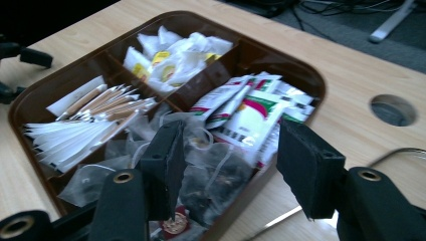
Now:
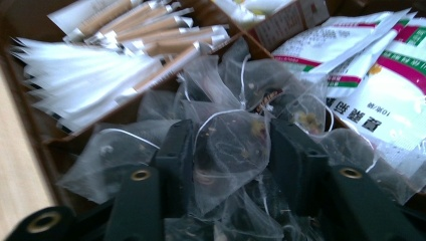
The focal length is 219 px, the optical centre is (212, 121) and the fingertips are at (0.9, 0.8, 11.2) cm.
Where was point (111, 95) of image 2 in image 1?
[86, 147]
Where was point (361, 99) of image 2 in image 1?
[235, 125]
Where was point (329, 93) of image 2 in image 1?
[214, 125]
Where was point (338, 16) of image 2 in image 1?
[236, 76]
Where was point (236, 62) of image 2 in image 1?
[160, 116]
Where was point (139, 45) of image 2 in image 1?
[103, 115]
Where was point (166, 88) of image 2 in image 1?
[120, 138]
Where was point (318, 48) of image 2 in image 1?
[213, 100]
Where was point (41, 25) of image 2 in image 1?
[41, 113]
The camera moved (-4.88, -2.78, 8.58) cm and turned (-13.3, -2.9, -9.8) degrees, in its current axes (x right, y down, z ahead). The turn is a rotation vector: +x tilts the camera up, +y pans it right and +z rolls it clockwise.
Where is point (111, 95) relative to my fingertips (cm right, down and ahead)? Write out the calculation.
In image 1: (86, 147)
Lens distortion: small
Corrected for the turn = (86, 147) rotated by (13.3, 2.9, 9.8) degrees = (101, 76)
Parallax in y = 76 − 95 = -19 px
Pixels from centre = 76 − 121 = -45 px
Depth = (focal length × move down − pixels from centre × move ahead) ÷ parallax = (219 × (-2.78) − (-45) × 8.58) ÷ (-19) = (-608.82 − (-386.1)) ÷ (-19) = -222.72 ÷ (-19) = 11.7 cm
Right of the camera = (x − centre x) × depth ÷ focal length = (111 − 212) × 11.7 ÷ 219 = -5.4 cm
Down from the camera = (y − centre y) × depth ÷ focal length = (95 − 121) × 11.7 ÷ 219 = -1.4 cm
Offset = (right, down, depth) − fingertips = (-5.4, -1.4, 11.7) − (0.9, 0.8, 11.2) = (-6.3, -2.2, 0.5) cm
Would closing now pinch that exact spot? no
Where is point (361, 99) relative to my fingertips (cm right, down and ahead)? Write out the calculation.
In image 1: (235, 125)
Lens distortion: small
Corrected for the turn = (235, 125) rotated by (13.3, 2.9, 9.8) degrees = (250, 79)
Parallax in x = 250 − 361 = -111 px
Pixels from centre = 250 − 212 = 38 px
Depth = (focal length × move right − pixels from centre × move ahead) ÷ parallax = (219 × (-4.88) − 38 × 8.58) ÷ (-111) = (-1068.72 − 326.04) ÷ (-111) = -1394.76 ÷ (-111) = 12.6 cm
Right of the camera = (x − centre x) × depth ÷ focal length = (361 − 212) × 12.6 ÷ 219 = 8.6 cm
Down from the camera = (y − centre y) × depth ÷ focal length = (99 − 121) × 12.6 ÷ 219 = -1.3 cm
Offset = (right, down, depth) − fingertips = (8.6, -1.3, 12.6) − (0.9, 0.8, 11.2) = (7.7, -2.1, 1.4) cm
Would closing now pinch that exact spot? no
